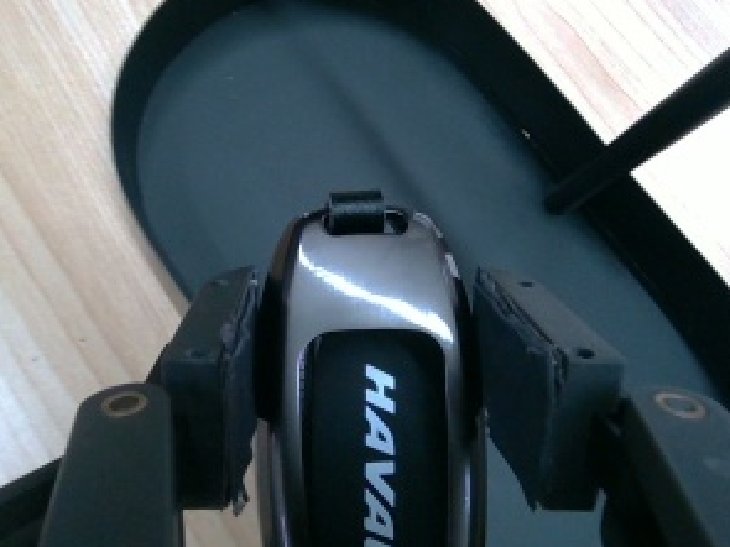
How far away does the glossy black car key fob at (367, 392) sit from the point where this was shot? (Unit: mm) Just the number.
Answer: 85
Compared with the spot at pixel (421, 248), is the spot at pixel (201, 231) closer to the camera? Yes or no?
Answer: no
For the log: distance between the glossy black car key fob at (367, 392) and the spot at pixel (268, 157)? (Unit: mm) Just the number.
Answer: 153
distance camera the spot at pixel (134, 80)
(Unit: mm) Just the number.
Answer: 202
